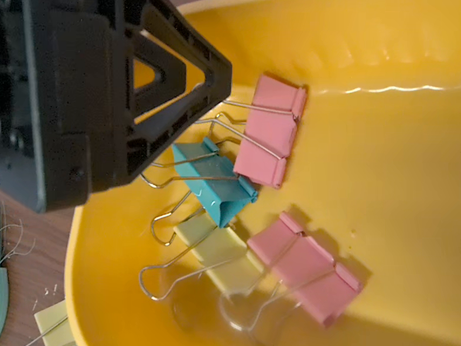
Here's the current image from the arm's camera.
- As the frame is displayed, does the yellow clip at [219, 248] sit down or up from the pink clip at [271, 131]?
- Down
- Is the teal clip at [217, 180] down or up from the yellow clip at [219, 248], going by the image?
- Up
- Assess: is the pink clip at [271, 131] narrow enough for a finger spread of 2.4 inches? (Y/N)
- Y
